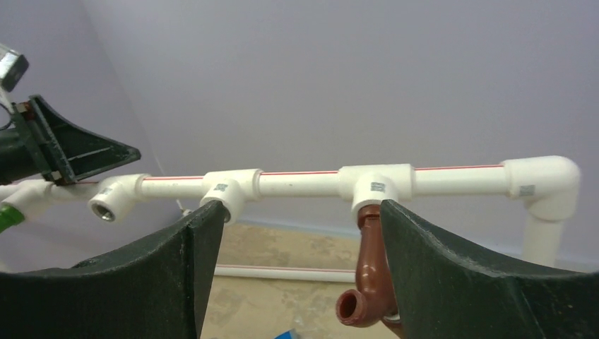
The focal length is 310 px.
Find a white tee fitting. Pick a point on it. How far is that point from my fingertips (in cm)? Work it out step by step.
Where the fingertips would meet: pixel (301, 206), depth ≈ 15.0 cm
White tee fitting: pixel (111, 204), depth ≈ 33.1 cm
Forward = object depth - fingertip depth = 33.1 - 15.0 = 18.1 cm
Right of the fingertips ≈ -21.0 cm
Down from the fingertips ≈ 1.7 cm
Total distance = √(forward² + right² + down²) = √(18.1² + (-21.0)² + 1.7²) = 27.8 cm
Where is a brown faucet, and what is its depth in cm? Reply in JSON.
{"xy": [366, 304], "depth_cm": 18.2}
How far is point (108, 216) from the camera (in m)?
0.340
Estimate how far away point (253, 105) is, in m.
0.701
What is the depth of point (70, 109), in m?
0.719
